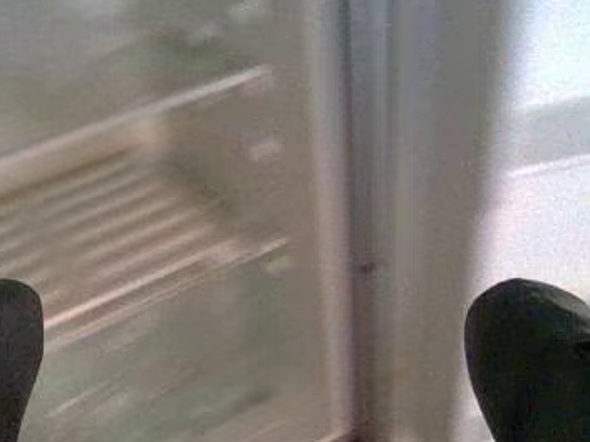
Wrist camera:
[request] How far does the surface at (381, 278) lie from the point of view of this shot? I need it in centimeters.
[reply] about 59.2 cm
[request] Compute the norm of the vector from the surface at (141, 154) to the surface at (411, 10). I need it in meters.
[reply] about 0.309 m
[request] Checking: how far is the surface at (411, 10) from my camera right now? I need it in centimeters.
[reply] about 46.9 cm
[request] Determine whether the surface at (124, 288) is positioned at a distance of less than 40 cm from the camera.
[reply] nope
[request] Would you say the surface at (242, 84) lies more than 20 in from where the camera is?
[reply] yep
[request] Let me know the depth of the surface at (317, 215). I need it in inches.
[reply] about 23.2 in
